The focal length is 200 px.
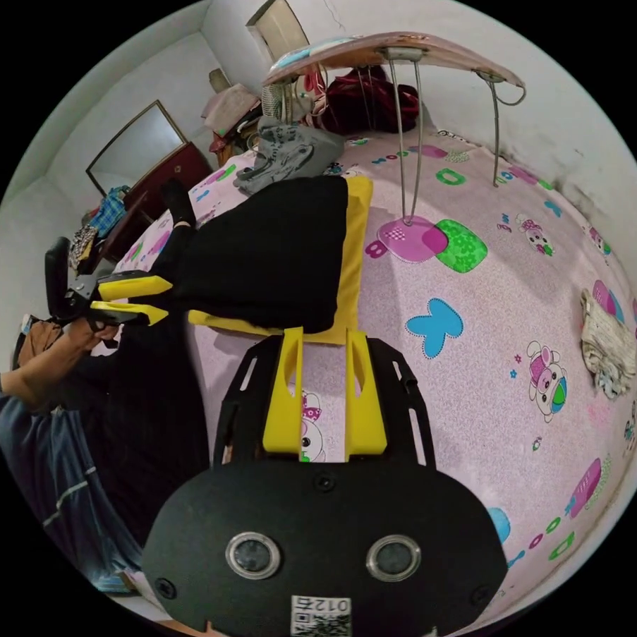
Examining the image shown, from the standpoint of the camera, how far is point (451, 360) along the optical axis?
0.306 metres

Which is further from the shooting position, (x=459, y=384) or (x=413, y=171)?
(x=413, y=171)

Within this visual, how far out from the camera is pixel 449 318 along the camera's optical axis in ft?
1.102

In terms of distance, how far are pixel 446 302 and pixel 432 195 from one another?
0.376 m

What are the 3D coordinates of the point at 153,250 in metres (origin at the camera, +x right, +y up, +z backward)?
(-0.911, 0.384, -0.841)

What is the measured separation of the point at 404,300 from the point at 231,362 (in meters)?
0.400

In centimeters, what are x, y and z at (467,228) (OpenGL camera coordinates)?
(38.7, 24.1, -40.3)

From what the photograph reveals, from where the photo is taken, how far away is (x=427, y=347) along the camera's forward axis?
33.0 centimetres

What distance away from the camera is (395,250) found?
426mm

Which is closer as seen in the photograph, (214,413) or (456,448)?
(456,448)

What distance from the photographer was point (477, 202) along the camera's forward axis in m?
0.430

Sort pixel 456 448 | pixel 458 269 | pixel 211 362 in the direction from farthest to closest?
1. pixel 211 362
2. pixel 458 269
3. pixel 456 448

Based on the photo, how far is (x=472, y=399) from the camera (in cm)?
26.7

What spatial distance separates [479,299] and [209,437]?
2.175 ft

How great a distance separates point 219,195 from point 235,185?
7.27 inches

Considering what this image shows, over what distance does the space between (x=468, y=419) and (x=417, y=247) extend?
373 mm

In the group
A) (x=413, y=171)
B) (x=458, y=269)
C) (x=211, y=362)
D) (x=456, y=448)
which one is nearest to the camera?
(x=456, y=448)

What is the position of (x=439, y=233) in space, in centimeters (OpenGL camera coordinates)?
(30.1, 21.6, -41.8)

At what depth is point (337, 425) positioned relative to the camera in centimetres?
32.0

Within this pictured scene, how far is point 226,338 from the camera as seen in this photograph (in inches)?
17.84

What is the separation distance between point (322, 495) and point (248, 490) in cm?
2.0

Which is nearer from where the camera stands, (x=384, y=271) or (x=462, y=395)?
(x=462, y=395)

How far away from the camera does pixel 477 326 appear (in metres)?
0.312
